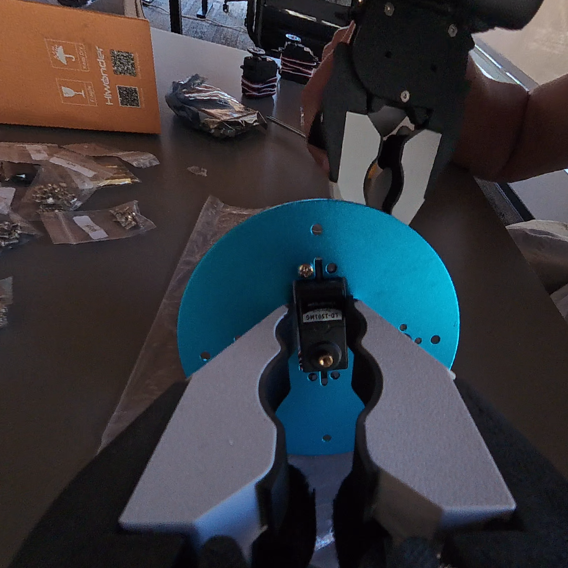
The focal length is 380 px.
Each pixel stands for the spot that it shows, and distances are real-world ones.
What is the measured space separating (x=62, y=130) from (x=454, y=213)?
0.38 meters

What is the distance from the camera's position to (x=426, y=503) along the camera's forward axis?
0.191ft

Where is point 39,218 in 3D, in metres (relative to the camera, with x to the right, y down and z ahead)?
(-0.160, -0.039, 0.287)

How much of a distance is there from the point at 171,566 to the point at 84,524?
18 mm

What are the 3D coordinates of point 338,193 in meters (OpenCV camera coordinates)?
(0.039, -0.057, 0.263)

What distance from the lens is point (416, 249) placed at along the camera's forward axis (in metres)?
0.14

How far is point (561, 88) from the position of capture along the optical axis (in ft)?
1.36

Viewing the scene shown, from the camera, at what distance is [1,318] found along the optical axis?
0.22m

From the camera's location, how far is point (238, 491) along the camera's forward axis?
64mm

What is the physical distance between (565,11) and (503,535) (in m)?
3.34

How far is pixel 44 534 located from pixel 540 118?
1.786ft

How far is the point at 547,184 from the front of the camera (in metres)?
1.98

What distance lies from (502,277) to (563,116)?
0.705ft

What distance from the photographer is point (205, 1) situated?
151.62 inches

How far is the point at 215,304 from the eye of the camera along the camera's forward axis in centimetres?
15.5

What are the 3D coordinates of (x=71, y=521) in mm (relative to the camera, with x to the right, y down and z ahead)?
(-35, 40, 62)

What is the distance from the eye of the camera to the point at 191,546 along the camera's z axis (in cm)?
5.8
